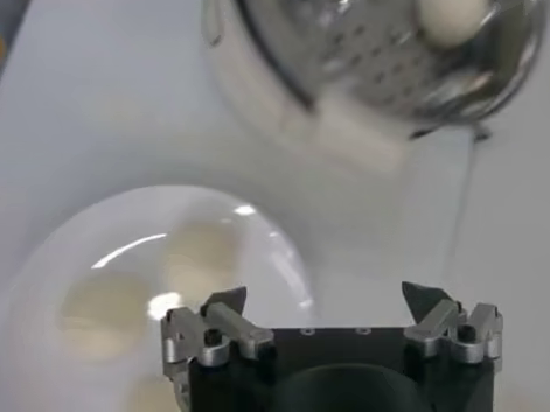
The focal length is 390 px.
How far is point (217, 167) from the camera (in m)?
0.442
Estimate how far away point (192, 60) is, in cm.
43.2
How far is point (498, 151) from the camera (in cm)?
59.6
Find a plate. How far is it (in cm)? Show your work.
Pixel: (167, 244)
Edges: (7, 298), (311, 298)
Span in pixels = 311 - 7 = 304 px
Real span ≈ 30.1 cm
Depth = focal length · real span / span in pixels = 390 · 30.1 / 304 = 38.6 cm
